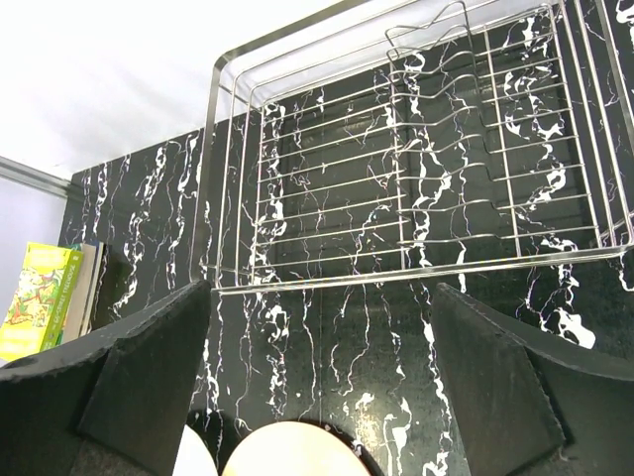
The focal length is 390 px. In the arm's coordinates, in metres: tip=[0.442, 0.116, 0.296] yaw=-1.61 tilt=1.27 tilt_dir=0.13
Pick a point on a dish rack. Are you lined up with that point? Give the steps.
Dish rack: pixel (454, 153)
Where the gripper would land if lowered vertically: (453, 349)
Offset right in the image ≈ 0.028 m
Offset up in the image ≈ 0.210 m
Image right, in the arm's axes = (cos(yaw), sin(yaw)) = (cos(-1.61), sin(-1.61)) = (-0.039, -0.999)
Image up, in the arm's axes = (-sin(yaw), cos(yaw)) = (0.999, -0.039)
Move = offset right × image right + offset up × image up = 0.028 × (-0.039, -0.999) + 0.210 × (0.999, -0.039) = (0.209, -0.036) m
Target = tip + move = (0.442, 0.116) + (0.209, -0.036) = (0.651, 0.080) m
Distance to move = √(0.209² + (-0.036)²) = 0.212 m
Lined up (within 0.02 m)? 0.212 ≥ 0.02, so no
